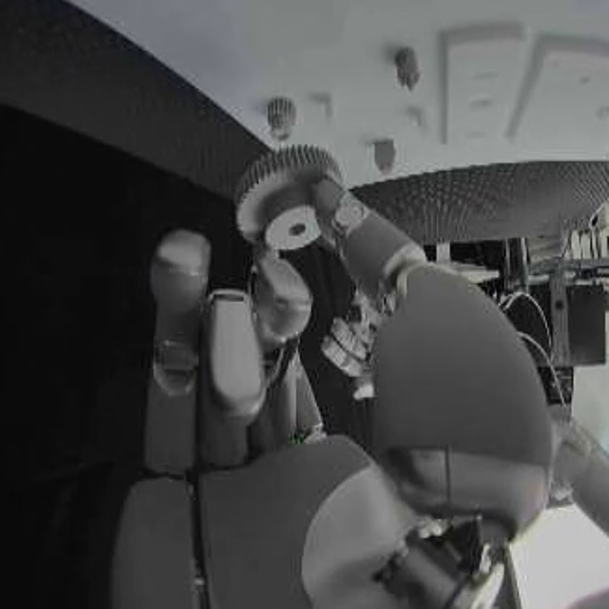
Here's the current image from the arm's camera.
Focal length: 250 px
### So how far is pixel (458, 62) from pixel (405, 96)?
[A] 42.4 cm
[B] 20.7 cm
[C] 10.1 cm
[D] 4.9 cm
D

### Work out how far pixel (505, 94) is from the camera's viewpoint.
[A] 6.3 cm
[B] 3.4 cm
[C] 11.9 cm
C

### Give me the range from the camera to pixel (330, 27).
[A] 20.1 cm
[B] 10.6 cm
B

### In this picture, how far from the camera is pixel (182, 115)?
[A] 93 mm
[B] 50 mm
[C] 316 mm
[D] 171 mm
D

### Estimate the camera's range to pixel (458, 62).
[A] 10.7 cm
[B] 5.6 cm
A

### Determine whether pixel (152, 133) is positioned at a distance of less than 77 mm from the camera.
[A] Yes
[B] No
B

